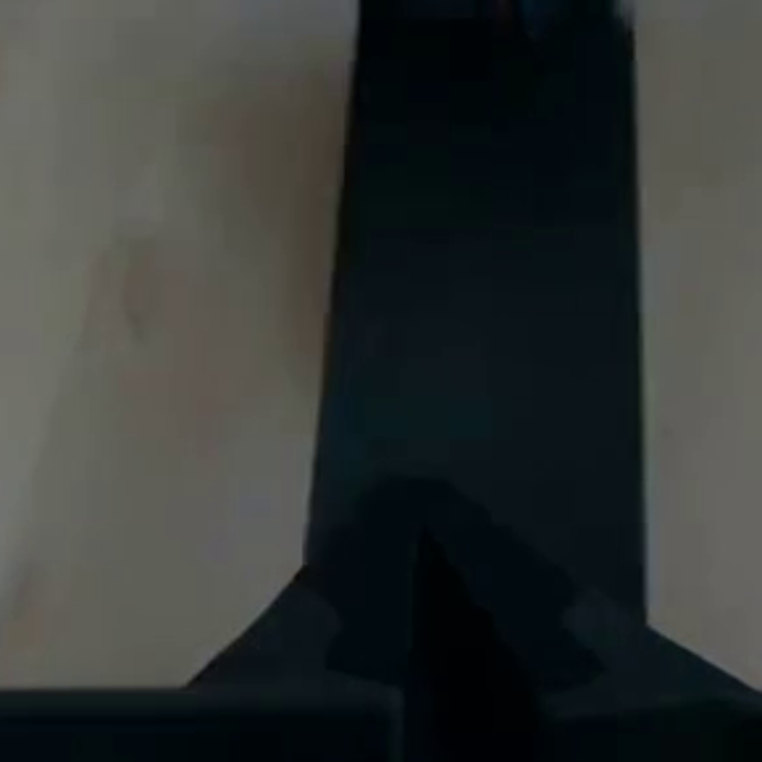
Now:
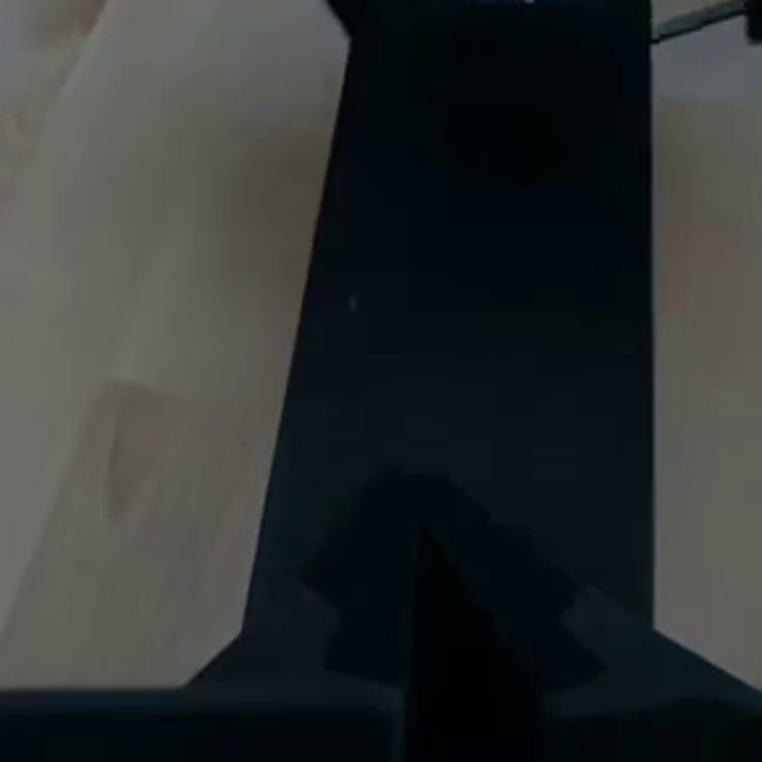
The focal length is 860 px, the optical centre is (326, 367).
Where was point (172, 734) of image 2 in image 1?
on the gripper
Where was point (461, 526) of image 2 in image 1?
on the gripper
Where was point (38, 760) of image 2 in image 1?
on the gripper
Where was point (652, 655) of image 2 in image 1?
on the gripper
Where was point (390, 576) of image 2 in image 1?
on the gripper
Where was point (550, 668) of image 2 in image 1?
on the gripper
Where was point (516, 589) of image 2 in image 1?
on the gripper
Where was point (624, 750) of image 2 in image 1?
on the gripper
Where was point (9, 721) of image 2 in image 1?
on the gripper
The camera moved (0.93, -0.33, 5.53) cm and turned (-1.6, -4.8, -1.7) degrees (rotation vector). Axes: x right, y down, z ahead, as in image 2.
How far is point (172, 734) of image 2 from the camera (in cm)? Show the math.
Same point in image 1: it moves with the camera, so can't triangulate
Depth ≈ 3.5 cm
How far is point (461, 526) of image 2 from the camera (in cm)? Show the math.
Same point in image 1: it moves with the camera, so can't triangulate
Depth ≈ 8.9 cm
